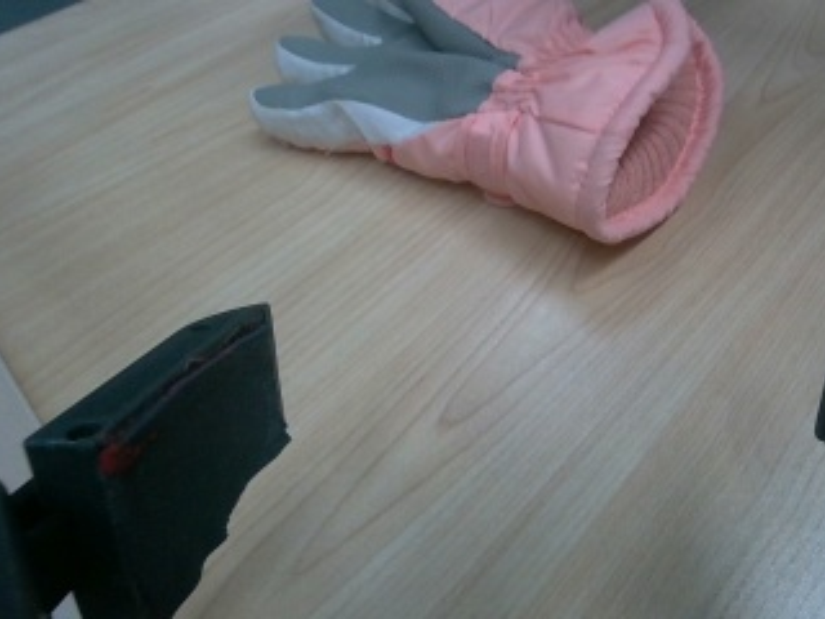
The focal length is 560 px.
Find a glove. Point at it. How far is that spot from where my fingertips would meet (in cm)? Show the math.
Where the fingertips would meet: pixel (545, 347), depth ≈ 11.4 cm
Glove: pixel (498, 99), depth ≈ 19.4 cm
Forward = object depth - fingertip depth = 19.4 - 11.4 = 8.0 cm
Right of the fingertips ≈ -0.9 cm
Down from the fingertips ≈ -8.1 cm
Total distance = sqrt(forward^2 + right^2 + down^2) = sqrt(8.0^2 + (-0.9)^2 + (-8.1)^2) = 11.4 cm
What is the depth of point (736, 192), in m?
0.20
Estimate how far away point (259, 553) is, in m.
0.14
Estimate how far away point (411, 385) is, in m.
0.16
